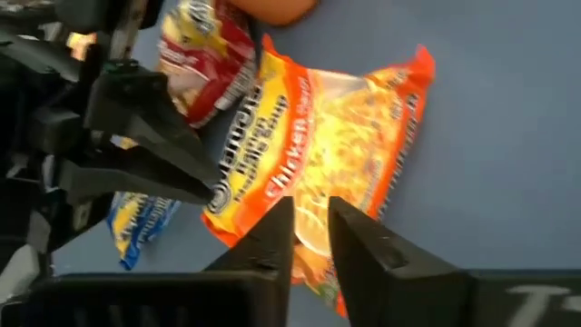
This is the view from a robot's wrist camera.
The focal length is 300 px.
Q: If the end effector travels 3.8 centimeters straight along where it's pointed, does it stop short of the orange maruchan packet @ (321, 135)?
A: Yes.
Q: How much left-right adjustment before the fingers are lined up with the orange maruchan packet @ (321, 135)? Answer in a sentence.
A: Laterally, the orange maruchan packet @ (321, 135) lies away from the gripper tips by 0.6 centimeters right.
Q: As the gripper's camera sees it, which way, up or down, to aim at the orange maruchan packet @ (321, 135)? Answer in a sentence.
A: In my own camera frame, to point at the orange maruchan packet @ (321, 135) I have to go up.
